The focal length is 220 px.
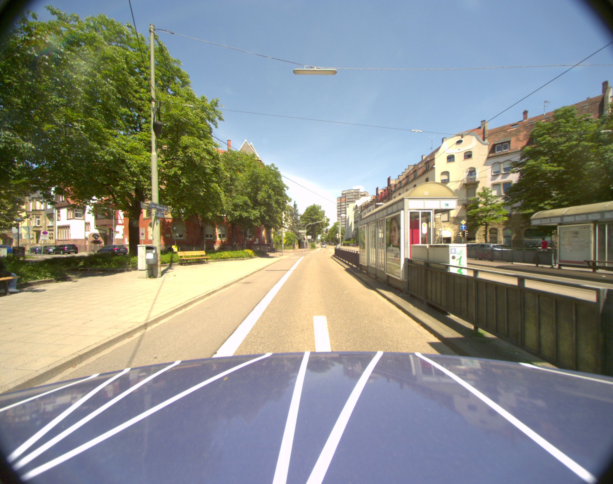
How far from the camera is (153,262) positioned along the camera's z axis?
8.32 meters

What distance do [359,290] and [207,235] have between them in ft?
110

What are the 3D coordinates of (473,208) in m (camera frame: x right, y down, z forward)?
(27.72, -5.99, 36.07)

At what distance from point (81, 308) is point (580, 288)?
49.4 ft

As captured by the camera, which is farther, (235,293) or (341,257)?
(341,257)

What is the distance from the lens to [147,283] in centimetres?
816

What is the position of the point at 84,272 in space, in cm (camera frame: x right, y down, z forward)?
(-1081, 137, 1043)

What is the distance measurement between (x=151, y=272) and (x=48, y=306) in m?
3.49

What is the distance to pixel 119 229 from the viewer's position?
41.5 metres

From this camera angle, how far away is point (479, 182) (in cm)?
3490

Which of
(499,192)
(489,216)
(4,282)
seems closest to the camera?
(4,282)

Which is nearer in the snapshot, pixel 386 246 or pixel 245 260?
pixel 386 246

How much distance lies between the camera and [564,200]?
17.8m

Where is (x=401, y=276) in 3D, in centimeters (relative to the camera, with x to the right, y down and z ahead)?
(246, 85, 564)

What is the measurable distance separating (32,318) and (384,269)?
8.75 m

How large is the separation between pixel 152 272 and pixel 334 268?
9.79m

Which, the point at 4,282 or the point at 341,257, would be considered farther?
the point at 341,257

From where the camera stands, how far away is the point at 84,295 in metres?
6.31

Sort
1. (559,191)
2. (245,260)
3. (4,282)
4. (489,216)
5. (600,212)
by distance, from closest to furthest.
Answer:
(4,282) < (600,212) < (245,260) < (559,191) < (489,216)

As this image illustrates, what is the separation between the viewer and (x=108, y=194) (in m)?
12.7

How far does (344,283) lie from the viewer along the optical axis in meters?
8.64

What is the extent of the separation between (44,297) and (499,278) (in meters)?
16.0

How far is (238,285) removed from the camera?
8.86 meters
